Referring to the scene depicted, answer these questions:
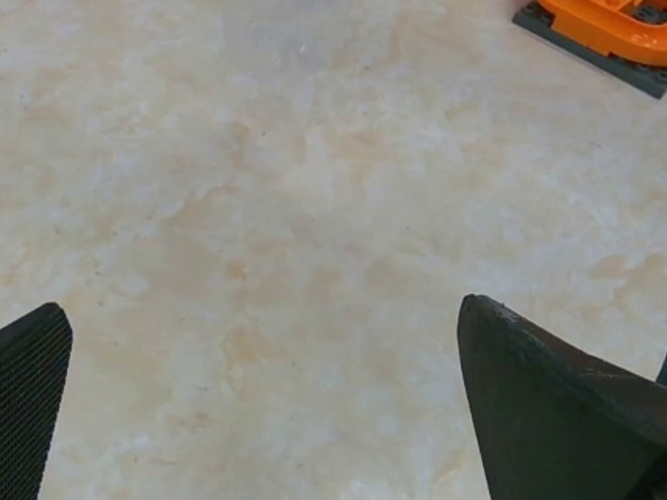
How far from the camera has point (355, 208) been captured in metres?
0.406

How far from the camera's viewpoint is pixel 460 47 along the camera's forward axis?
52.5 cm

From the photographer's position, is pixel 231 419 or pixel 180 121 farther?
pixel 180 121

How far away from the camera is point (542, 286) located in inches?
15.33

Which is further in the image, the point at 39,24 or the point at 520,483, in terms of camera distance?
the point at 39,24

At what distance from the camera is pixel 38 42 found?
18.36 inches

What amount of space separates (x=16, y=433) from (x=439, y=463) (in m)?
0.240

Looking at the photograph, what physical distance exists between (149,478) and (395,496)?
4.28 inches

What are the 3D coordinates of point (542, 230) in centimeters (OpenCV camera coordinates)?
(12.3, -1.2, 41.6)

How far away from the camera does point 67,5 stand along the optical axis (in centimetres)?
49.8

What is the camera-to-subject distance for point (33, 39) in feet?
1.534

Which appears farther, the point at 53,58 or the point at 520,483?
the point at 53,58

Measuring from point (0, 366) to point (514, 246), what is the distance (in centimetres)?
34.2

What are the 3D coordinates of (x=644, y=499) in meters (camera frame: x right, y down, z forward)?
(0.036, 0.029, 0.084)

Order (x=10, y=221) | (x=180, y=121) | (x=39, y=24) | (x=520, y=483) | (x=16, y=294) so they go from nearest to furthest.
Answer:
1. (x=520, y=483)
2. (x=16, y=294)
3. (x=10, y=221)
4. (x=180, y=121)
5. (x=39, y=24)

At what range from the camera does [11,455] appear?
0.352 feet

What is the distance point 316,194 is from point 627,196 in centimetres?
19.9

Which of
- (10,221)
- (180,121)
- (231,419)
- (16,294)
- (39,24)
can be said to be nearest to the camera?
(231,419)

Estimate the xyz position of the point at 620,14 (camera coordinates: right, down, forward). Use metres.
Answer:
(0.215, -0.177, 0.523)

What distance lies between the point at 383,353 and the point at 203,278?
0.102 metres

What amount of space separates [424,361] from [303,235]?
0.098 m

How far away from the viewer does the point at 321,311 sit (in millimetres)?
358

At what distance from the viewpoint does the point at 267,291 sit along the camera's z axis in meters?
0.361
